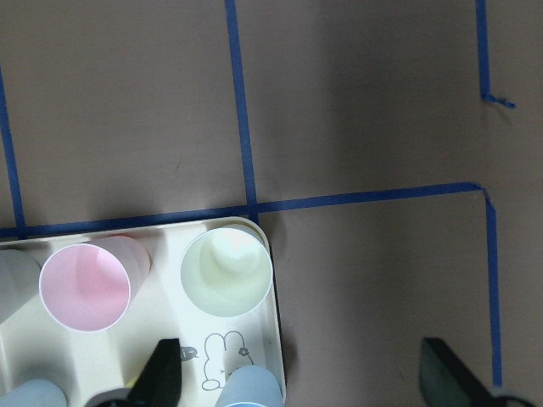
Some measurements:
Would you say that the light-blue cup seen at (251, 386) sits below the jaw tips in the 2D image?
Yes.

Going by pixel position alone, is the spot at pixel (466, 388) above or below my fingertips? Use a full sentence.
The spot at pixel (466, 388) appears below the fingertips in the photo.

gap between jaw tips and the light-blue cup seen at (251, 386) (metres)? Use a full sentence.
Right now, the light-blue cup seen at (251, 386) is 0.235m from the gripper tips.

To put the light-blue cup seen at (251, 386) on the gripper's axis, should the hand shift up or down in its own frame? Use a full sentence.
To aim directly at the light-blue cup seen at (251, 386), the end effector must shift, in its own frame, down.

